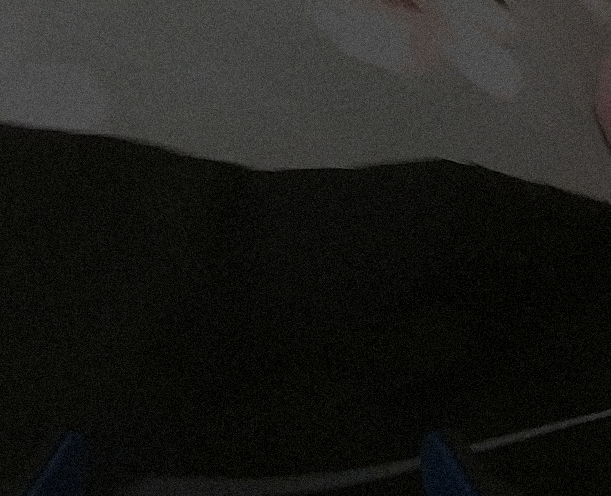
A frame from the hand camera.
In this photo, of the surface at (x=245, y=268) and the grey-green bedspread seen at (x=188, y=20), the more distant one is the grey-green bedspread seen at (x=188, y=20).
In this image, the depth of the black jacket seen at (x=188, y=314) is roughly 17.5 centimetres.
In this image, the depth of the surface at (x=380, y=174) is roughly 21.7 centimetres.
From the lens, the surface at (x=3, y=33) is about 24.9 centimetres away.
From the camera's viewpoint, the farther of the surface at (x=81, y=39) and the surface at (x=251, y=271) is the surface at (x=81, y=39).
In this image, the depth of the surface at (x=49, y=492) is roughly 8.0 centimetres.
